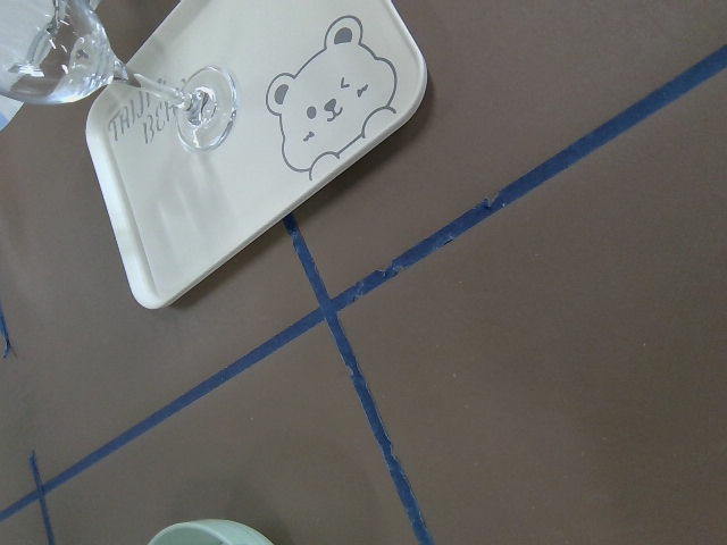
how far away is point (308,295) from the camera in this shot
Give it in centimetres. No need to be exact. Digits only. 37
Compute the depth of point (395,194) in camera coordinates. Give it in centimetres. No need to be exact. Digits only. 34
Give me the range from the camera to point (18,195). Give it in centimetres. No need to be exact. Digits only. 59
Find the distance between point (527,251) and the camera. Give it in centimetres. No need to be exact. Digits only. 30
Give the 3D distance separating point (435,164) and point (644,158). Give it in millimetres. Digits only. 116
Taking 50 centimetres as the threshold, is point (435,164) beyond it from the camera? no
